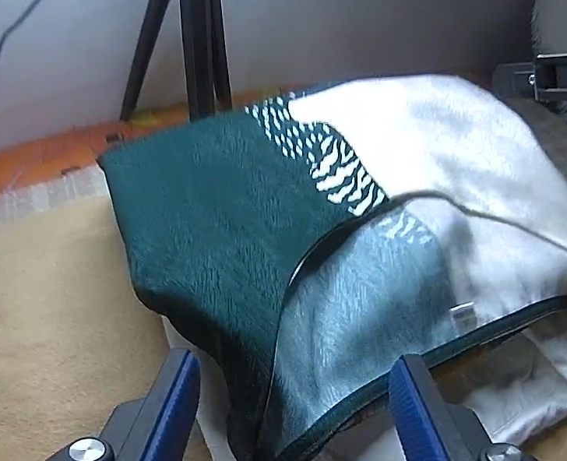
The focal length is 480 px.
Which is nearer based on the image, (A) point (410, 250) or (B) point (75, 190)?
(A) point (410, 250)

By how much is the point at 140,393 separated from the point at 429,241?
151mm

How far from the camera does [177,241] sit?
0.584 ft

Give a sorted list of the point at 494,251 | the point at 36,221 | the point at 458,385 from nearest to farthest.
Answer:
1. the point at 458,385
2. the point at 494,251
3. the point at 36,221

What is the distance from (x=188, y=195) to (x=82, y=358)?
0.314 ft

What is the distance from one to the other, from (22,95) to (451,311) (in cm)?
33.9

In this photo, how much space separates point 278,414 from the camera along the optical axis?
141 mm

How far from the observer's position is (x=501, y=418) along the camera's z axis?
0.188 m

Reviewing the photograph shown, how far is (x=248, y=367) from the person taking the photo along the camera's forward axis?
0.141 meters

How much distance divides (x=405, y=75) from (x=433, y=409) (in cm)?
50.9

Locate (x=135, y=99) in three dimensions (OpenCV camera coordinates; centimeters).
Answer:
(-12.5, -11.1, 37.8)

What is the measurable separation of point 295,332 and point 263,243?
0.041 m

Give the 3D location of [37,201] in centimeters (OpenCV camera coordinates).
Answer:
(-16.9, -2.0, 29.5)

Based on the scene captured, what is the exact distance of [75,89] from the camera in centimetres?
34.6

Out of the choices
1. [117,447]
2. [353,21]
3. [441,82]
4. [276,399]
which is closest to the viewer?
[117,447]

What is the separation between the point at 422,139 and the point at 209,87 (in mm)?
145

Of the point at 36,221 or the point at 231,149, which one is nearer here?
the point at 231,149

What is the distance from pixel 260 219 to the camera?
20.5cm

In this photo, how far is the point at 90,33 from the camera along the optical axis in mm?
320

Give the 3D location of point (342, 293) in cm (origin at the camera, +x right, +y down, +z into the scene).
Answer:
(2.4, 2.6, 19.5)

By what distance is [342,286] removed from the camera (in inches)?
7.73

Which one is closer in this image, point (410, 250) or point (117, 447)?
point (117, 447)

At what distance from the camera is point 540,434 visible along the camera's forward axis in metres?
0.200
